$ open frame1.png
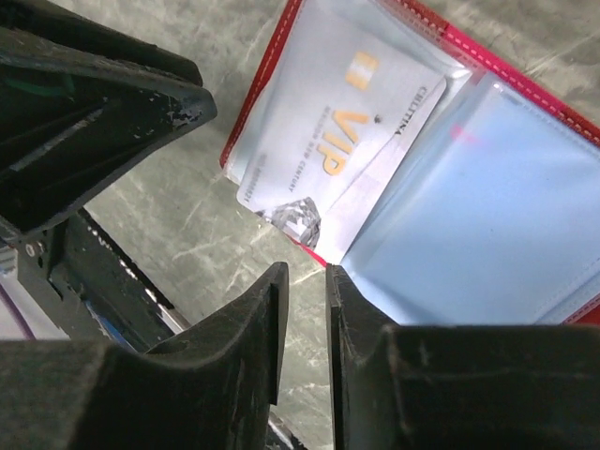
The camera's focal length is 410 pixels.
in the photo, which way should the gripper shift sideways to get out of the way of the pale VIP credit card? left
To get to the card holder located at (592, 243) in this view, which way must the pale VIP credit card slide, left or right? right
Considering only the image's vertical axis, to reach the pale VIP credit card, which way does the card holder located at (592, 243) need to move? up
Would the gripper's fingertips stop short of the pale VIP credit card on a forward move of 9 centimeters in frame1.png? nope
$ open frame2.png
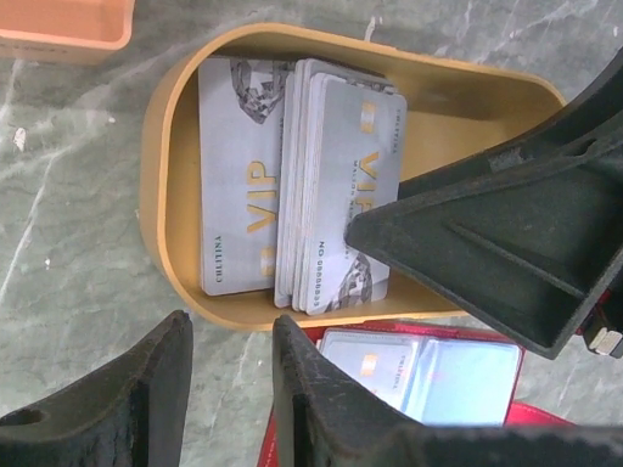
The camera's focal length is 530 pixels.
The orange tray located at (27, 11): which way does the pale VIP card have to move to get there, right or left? left
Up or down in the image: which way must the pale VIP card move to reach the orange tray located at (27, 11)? up
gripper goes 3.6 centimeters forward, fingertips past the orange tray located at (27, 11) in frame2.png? nope
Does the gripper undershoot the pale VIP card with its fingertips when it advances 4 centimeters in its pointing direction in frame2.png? yep
